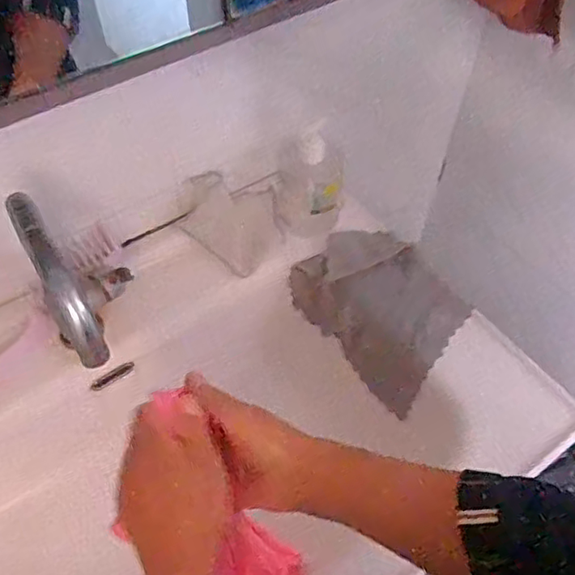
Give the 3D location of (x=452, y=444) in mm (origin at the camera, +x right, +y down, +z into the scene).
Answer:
(183, 174, 639)

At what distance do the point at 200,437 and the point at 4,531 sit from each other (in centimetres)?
35.0

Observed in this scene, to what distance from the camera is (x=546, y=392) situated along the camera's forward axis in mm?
624

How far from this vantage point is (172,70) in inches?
26.41

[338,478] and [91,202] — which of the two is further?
[91,202]

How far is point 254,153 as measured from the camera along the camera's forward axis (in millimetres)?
747

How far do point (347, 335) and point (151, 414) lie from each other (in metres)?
0.362

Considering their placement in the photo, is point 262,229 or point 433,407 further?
point 262,229

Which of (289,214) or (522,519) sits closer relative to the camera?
(522,519)

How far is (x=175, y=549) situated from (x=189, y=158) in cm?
48.2

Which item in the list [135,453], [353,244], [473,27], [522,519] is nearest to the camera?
[522,519]

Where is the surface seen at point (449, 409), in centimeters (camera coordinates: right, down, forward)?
(18.0, 13.5, 64.1)

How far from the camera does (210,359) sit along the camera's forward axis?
775 millimetres

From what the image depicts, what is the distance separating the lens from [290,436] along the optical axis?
428 mm

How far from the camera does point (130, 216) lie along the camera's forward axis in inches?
27.58

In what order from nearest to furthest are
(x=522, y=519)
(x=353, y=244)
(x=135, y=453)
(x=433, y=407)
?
(x=522, y=519) → (x=135, y=453) → (x=433, y=407) → (x=353, y=244)

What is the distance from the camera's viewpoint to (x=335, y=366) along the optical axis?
756 millimetres

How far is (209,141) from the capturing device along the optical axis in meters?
0.719

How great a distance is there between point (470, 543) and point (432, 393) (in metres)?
0.304

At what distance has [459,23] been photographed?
0.916 meters

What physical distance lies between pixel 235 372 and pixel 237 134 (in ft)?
1.036

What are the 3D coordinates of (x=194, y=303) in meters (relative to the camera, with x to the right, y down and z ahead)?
(-0.123, 0.021, 0.762)

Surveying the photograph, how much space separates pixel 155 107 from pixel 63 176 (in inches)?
5.24
